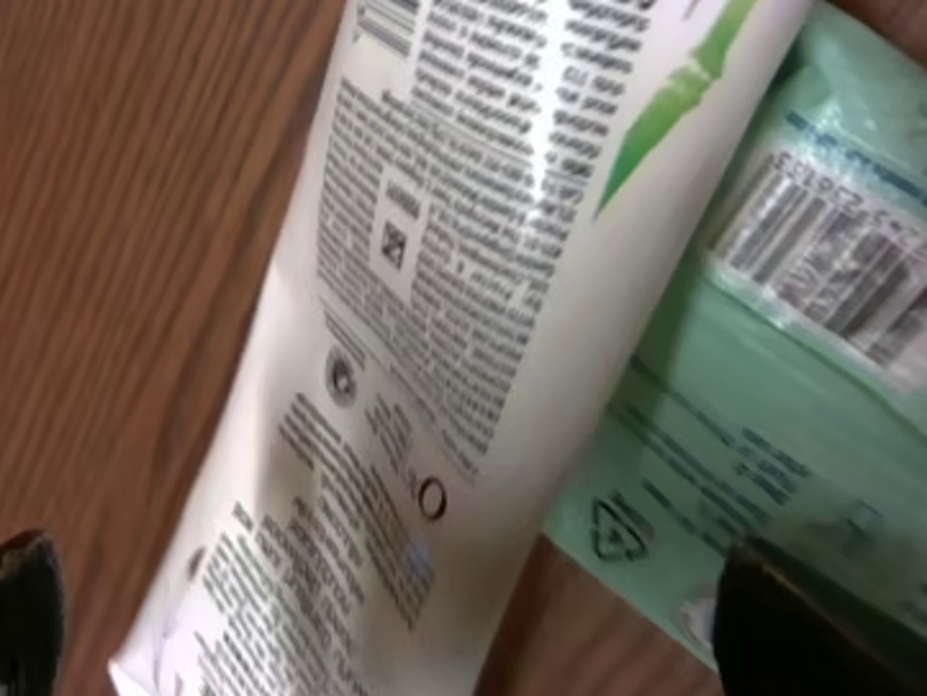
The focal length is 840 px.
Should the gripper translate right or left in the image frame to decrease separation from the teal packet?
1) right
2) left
1
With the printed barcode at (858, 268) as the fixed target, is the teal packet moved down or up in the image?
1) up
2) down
1
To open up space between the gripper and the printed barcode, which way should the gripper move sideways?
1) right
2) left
2
